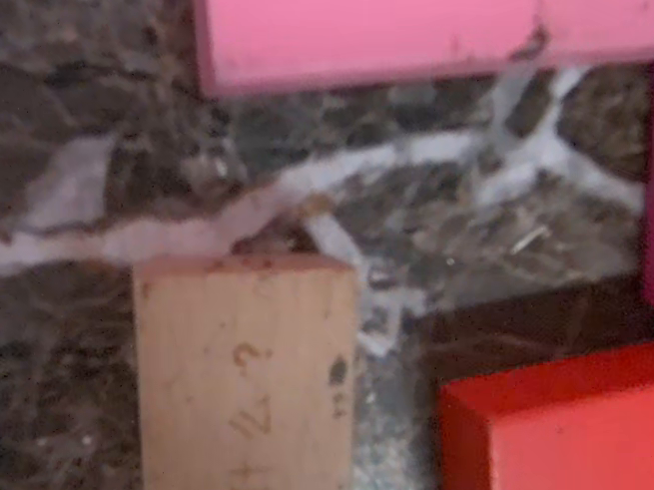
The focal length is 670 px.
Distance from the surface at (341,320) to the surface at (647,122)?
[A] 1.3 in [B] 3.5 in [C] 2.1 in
[C] 2.1 in

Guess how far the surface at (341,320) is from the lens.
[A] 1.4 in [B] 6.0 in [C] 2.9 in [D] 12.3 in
[C] 2.9 in

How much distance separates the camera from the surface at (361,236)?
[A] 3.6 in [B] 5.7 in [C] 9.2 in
[A] 3.6 in

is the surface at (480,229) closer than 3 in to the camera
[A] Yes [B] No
[B] No

